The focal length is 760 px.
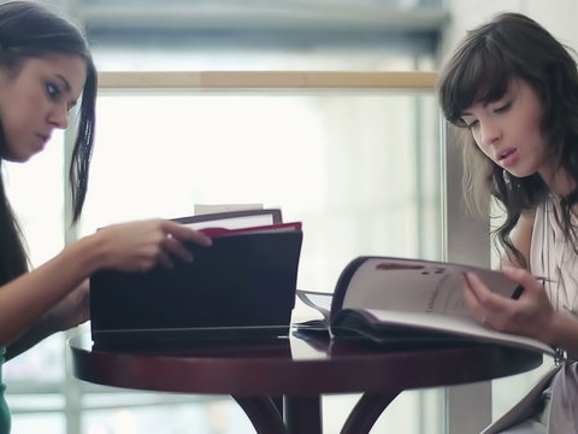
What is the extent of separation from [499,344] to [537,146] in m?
0.52

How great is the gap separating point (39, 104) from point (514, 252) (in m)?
0.91

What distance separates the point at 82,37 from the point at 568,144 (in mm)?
834

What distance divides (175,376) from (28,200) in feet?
9.40

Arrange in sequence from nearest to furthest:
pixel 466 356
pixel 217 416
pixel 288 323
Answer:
1. pixel 466 356
2. pixel 288 323
3. pixel 217 416

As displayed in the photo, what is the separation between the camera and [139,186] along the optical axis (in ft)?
11.9

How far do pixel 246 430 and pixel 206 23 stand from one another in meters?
2.22

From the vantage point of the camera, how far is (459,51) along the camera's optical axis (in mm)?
1349

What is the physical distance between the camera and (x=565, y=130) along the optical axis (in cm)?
130

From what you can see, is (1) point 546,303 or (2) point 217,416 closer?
(1) point 546,303

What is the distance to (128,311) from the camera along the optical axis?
1051 mm

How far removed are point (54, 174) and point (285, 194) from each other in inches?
47.3

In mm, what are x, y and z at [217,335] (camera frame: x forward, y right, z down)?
(1018, -96, 160)

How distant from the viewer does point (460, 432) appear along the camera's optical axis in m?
1.72

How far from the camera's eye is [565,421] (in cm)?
115

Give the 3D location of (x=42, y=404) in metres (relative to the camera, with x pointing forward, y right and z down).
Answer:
(3.26, -1.07, 0.81)

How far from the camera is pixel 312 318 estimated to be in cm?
130

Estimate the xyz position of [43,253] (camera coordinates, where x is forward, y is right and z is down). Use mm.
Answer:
(3274, -1070, 160)

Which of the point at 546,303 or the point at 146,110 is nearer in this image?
the point at 546,303

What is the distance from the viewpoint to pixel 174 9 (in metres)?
4.21

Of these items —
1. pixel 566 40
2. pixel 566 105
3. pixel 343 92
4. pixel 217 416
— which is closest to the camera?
pixel 566 105

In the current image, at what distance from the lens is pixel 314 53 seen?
4.44 m
